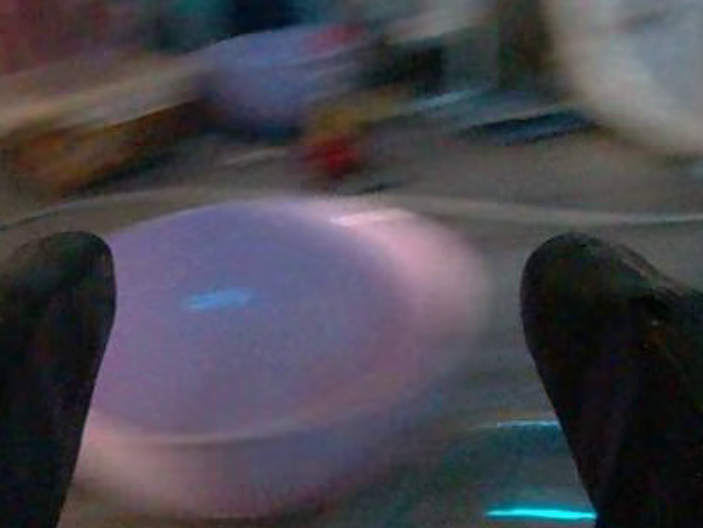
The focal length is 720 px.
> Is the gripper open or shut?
The gripper is open.
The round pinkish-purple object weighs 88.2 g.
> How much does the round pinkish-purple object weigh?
It weighs 88.2 g.
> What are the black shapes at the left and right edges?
Gripper fingers
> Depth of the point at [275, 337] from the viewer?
286 mm
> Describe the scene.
Two dark gripper fingers frame a motion-blurred view of a grey surface. A round, pinkish-purple object sits between them, with a pale rounded object at the upper right. Other blurry coloured items, including something red and yellow, are in the background.
